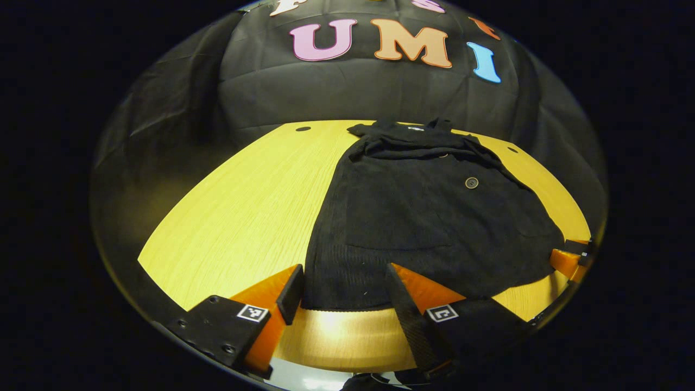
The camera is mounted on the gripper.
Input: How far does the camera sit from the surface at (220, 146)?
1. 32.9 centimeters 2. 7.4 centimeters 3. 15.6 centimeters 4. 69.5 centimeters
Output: 4
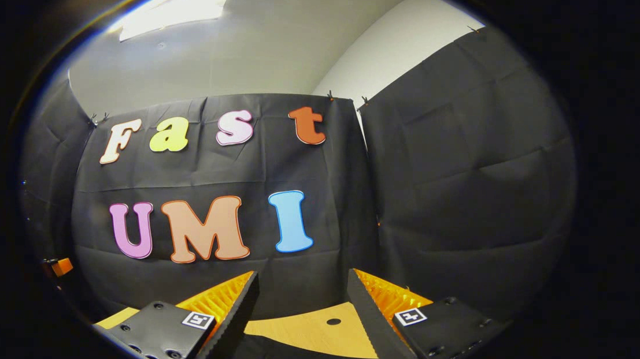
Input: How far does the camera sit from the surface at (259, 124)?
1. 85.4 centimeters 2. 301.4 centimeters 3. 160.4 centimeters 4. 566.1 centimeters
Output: 1
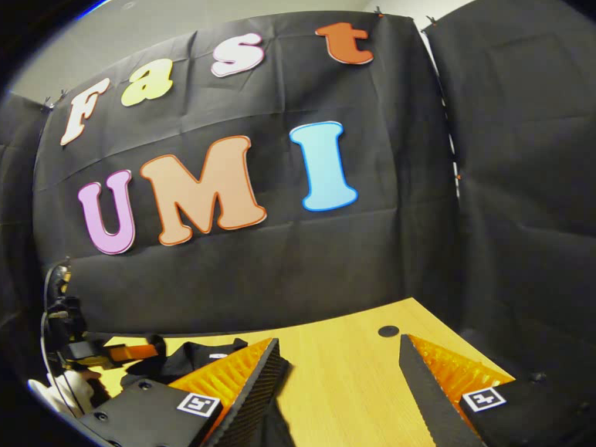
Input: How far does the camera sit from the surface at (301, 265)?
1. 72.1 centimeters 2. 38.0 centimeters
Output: 1
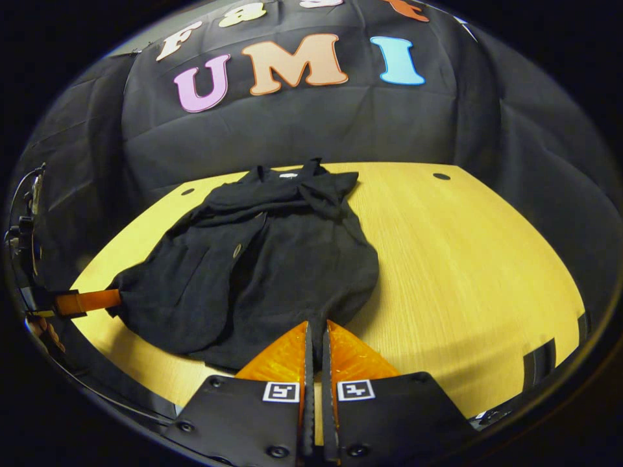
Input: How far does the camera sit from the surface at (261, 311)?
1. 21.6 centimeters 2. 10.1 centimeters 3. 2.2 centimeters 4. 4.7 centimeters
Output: 1
